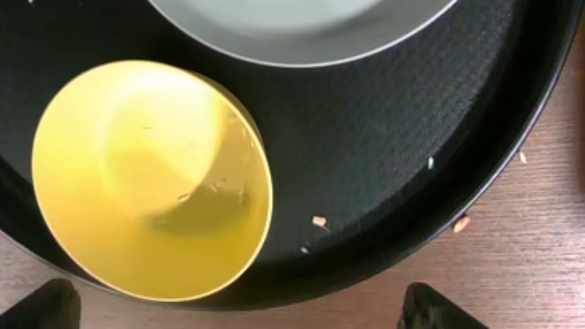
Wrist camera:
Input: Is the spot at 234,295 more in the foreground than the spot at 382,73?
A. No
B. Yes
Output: A.
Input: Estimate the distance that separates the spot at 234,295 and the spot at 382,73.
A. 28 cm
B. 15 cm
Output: B.
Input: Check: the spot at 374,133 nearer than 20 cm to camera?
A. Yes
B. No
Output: B.
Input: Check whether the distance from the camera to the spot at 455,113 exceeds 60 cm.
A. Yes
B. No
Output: B.
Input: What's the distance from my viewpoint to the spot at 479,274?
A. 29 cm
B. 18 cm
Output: A.
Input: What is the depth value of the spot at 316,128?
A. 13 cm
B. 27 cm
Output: B.
